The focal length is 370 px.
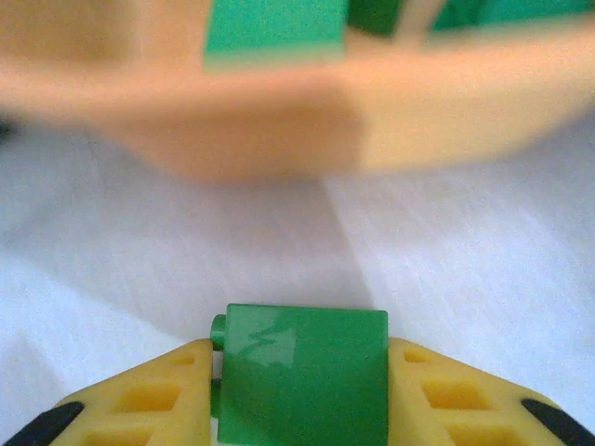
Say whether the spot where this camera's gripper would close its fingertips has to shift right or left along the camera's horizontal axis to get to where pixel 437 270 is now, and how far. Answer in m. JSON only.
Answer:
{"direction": "right", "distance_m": 0.039}

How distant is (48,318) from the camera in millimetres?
107

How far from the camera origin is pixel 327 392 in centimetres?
8.1

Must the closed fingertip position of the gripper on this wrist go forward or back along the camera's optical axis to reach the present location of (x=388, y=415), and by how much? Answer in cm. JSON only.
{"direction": "back", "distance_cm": 1.8}

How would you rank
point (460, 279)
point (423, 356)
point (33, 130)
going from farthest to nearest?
1. point (33, 130)
2. point (460, 279)
3. point (423, 356)

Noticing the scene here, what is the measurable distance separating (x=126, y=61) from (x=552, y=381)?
0.505 feet

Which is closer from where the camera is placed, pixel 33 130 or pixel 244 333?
pixel 244 333

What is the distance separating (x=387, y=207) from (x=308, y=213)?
0.076 feet

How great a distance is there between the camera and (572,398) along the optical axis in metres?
0.09

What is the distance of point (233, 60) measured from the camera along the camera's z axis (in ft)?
0.27

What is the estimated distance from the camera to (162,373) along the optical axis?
0.242ft

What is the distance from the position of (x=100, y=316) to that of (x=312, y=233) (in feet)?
0.22

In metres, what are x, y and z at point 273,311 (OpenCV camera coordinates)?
(-0.005, 0.021, 0.086)

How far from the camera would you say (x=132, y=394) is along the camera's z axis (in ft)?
0.23

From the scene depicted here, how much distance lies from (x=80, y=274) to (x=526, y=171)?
5.34 inches

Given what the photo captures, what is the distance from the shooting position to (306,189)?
10.9 cm

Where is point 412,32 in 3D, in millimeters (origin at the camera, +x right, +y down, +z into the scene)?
(38, -61, 115)

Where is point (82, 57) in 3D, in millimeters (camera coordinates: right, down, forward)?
(-60, -48, 103)

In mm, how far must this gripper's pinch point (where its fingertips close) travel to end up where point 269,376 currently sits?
13

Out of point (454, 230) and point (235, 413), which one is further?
point (454, 230)

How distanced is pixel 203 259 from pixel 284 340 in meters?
0.04

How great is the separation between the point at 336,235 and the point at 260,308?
0.03 meters

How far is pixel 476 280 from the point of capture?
0.10 meters

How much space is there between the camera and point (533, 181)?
0.343 ft

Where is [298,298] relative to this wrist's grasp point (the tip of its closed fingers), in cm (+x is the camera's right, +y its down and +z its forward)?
(0.0, -1.4, 1.0)

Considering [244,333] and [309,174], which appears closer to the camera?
[244,333]

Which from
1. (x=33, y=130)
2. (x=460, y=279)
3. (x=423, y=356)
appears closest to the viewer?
(x=423, y=356)
